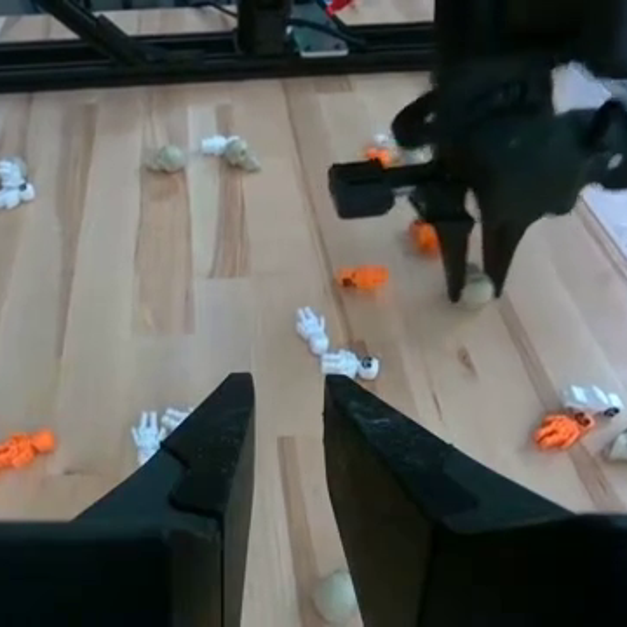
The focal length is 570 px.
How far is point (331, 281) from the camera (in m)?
0.406
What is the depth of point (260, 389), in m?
0.348
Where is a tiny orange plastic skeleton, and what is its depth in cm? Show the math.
Position in the image: (565, 427)
Endpoints: (539, 430), (591, 430)
Span in the image = 591 - 539 = 52 px
Physical span ≈ 3.0 cm
Depth = focal length * physical span / span in the image = 570 * 3.0 / 52 = 32.9 cm
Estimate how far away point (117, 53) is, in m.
0.569
